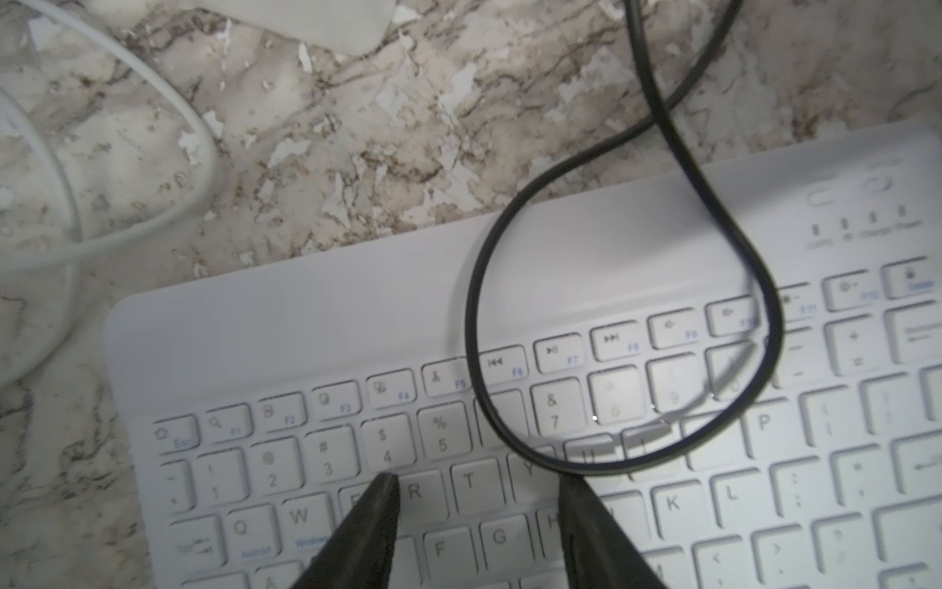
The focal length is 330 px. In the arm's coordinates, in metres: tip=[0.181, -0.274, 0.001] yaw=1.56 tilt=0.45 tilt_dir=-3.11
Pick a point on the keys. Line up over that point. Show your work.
Keys: at (469, 482)
Where the gripper would land: (476, 486)
Offset right in the picture ≈ -0.002 m
Offset up in the picture ≈ 0.004 m
Picture right, in the arm's axes = (cos(yaw), sin(yaw)) = (cos(1.56), sin(1.56)) = (0.011, 1.000)
Picture up, in the arm's axes = (-sin(yaw), cos(yaw)) = (-1.000, 0.011)
Move = offset right × picture right + offset up × picture up = -0.002 × (0.011, 1.000) + 0.004 × (-1.000, 0.011) = (-0.004, -0.002) m
Goal = tip + move = (0.181, -0.274) + (-0.004, -0.002) = (0.177, -0.276) m
Distance to move = √((-0.004)² + (-0.002)²) = 0.004 m
Lined up to begin with (within 0.02 m)? 0.004 < 0.02, so yes
